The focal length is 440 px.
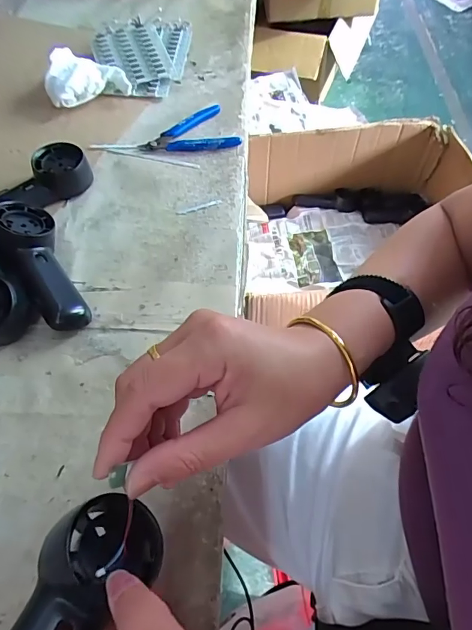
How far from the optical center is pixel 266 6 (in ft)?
5.273

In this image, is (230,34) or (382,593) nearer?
(382,593)

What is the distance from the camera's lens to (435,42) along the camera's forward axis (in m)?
2.005

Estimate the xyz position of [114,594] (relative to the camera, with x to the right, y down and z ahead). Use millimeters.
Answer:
(-60, 138, 216)

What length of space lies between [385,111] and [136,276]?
67.82 inches

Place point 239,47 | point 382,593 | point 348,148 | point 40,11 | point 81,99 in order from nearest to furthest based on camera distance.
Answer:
point 382,593
point 81,99
point 239,47
point 40,11
point 348,148

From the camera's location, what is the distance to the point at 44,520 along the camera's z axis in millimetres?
314

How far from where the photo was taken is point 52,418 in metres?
0.357

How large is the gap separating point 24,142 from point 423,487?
1.919 feet

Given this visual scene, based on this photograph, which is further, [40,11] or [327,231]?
[327,231]

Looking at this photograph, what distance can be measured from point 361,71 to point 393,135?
1195mm

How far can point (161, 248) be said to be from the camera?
45.5 centimetres

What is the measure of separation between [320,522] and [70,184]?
0.439 metres

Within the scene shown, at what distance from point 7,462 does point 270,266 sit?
670 millimetres

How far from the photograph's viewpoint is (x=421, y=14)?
2137mm

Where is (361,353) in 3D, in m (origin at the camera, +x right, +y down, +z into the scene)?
(0.084, 0.026, 0.293)

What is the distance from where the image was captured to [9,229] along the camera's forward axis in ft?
1.366

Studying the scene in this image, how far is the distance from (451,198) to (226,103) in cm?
36.2

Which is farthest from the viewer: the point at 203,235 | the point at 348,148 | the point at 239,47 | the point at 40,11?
the point at 348,148

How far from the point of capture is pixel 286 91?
1253 millimetres

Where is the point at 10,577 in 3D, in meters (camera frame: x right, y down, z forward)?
(-0.152, 0.177, 0.295)

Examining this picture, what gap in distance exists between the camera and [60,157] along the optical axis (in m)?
0.491

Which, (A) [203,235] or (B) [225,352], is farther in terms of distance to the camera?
(A) [203,235]
